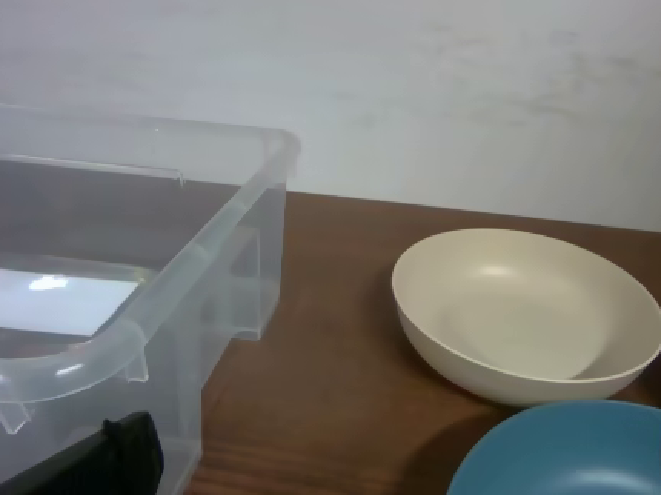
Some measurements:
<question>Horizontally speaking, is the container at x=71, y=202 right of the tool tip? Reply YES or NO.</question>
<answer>NO</answer>
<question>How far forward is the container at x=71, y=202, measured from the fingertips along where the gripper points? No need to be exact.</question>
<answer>approximately 13 in</answer>
